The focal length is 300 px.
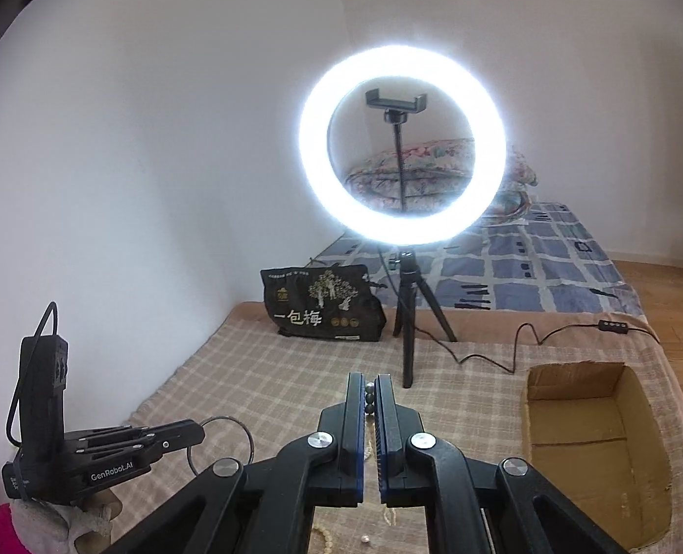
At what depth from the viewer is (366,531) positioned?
23.9 cm

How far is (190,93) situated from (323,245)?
2.443 feet

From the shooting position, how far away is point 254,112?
2.568ft

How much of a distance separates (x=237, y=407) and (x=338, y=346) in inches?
8.68

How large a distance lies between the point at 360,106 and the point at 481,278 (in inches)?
46.86

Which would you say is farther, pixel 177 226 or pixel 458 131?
pixel 458 131

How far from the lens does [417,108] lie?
0.29 metres

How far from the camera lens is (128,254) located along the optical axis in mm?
497

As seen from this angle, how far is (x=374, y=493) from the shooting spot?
11.13 inches

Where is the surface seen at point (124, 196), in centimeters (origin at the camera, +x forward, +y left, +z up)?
(47.7, 43.8, 17.0)

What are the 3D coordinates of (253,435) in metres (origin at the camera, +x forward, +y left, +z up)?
(0.397, 0.137, -0.235)

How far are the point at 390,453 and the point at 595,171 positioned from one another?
1709 millimetres

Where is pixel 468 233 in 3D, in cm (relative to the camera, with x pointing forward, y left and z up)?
(100.4, -44.9, 16.3)

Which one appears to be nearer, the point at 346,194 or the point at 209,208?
the point at 346,194

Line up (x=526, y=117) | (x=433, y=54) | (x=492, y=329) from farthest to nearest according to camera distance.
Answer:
(x=526, y=117) → (x=492, y=329) → (x=433, y=54)

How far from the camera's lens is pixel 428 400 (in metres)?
0.39

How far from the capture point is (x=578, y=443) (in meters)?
0.24

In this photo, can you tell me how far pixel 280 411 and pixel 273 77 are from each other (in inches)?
38.40

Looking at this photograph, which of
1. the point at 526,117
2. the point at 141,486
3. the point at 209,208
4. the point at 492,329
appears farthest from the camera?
the point at 526,117

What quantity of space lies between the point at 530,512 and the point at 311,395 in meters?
0.45

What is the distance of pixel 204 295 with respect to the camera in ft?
2.23

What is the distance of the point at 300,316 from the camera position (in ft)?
1.95

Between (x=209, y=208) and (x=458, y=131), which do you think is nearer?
(x=209, y=208)
